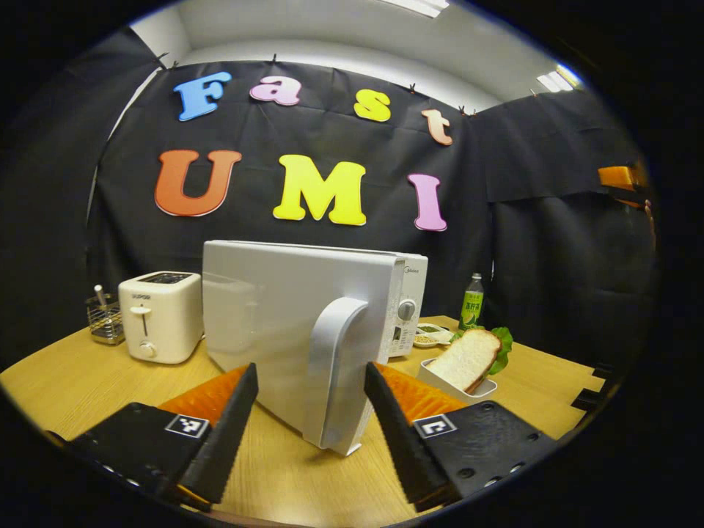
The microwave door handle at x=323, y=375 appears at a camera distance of 5.7 inches.
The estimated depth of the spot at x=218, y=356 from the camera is 11.5 inches.
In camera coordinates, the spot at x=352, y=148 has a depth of 34.7 inches.
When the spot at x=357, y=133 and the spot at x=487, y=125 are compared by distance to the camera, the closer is the spot at x=357, y=133.
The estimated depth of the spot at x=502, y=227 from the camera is 41.3 inches.
